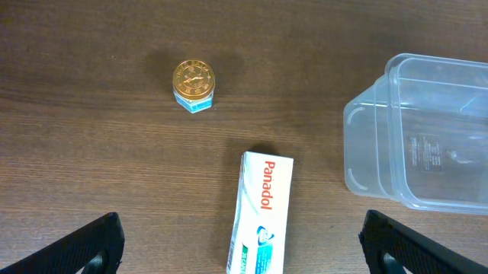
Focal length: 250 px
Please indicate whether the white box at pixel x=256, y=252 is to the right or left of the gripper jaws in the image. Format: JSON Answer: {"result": "right"}
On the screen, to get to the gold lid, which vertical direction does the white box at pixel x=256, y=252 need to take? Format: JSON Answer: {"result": "up"}
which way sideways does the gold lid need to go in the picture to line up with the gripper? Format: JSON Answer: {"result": "right"}
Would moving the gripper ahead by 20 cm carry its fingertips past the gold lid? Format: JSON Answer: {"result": true}
